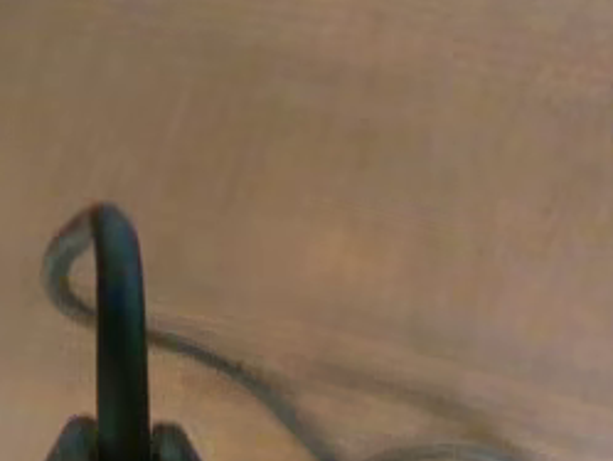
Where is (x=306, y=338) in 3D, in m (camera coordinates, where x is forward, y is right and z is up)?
(0.361, -0.002, -0.047)

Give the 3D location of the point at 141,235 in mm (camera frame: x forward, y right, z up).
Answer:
(364, -76, -3)

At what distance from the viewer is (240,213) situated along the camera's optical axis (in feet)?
1.213

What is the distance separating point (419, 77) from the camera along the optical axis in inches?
15.30

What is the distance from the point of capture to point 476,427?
1.175ft

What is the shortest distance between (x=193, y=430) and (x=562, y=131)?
21.1 centimetres

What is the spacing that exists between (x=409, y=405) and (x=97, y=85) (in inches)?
7.99

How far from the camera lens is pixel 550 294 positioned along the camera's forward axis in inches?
14.64

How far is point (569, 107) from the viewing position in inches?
15.36

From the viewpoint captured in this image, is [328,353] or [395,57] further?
[395,57]

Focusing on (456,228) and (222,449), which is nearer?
(222,449)

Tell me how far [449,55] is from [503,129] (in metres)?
0.042

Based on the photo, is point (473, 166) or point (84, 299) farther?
point (473, 166)

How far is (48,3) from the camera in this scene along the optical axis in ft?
1.263

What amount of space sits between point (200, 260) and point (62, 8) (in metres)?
0.148

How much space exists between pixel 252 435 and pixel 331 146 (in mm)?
133

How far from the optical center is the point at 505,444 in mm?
358

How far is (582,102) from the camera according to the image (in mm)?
391

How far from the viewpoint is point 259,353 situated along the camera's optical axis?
1.174 feet

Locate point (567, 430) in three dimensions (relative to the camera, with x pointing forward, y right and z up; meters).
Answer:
(0.361, 0.102, -0.080)

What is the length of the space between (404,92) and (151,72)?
0.394 feet
